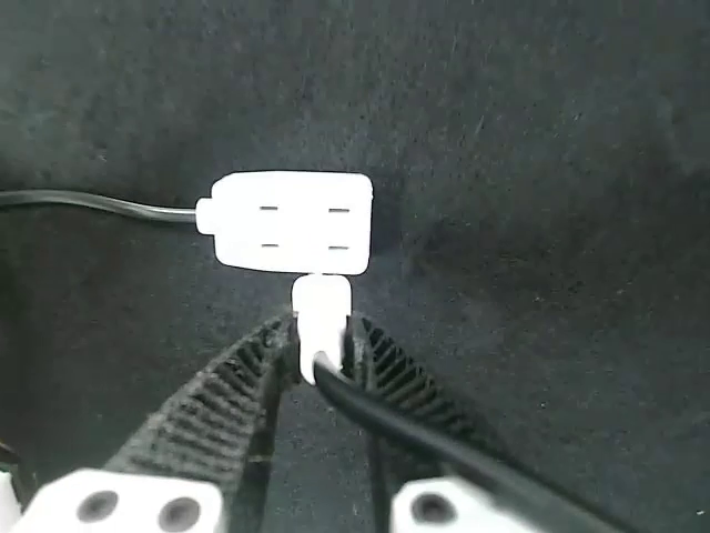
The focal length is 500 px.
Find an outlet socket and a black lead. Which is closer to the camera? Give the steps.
Outlet socket: pixel (291, 222), depth ≈ 13.9 cm
Black lead: pixel (101, 202), depth ≈ 17.8 cm
Compare the depths: 13.9 < 17.8
Closer to the camera: outlet socket
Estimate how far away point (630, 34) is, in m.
0.152
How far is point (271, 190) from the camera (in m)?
0.137
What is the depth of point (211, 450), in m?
0.087
